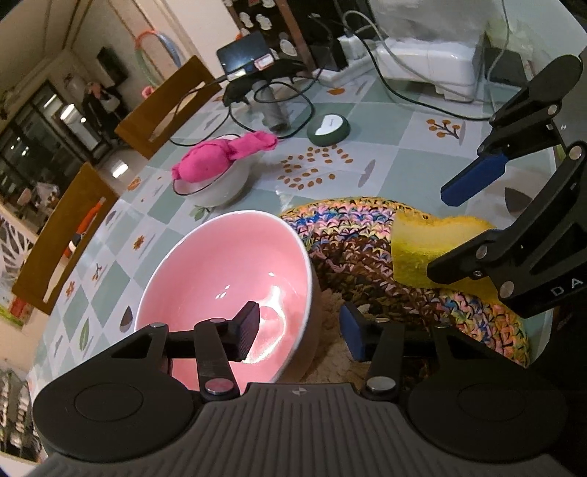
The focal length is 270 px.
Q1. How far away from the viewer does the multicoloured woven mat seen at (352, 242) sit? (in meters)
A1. 0.254 m

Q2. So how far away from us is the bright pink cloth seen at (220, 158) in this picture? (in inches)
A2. 11.9 in

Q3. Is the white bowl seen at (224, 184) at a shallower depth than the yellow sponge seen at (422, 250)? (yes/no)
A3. no

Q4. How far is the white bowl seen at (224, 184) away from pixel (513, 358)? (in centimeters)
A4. 34.2 cm

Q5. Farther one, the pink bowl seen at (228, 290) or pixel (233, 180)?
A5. pixel (233, 180)

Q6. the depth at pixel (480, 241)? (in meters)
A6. 0.107 m

